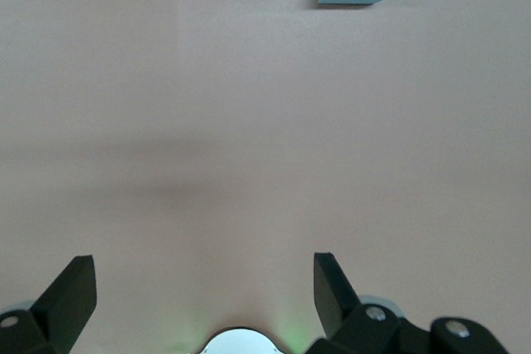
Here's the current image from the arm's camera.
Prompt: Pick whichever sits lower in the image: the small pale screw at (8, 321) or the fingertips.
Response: In the image, the small pale screw at (8, 321) appears lower than the fingertips.

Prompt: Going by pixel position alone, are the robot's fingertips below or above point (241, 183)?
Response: The robot's fingertips appear below point (241, 183) in the shot.

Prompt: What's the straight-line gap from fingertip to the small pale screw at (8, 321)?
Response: It measures 7.7 centimeters.

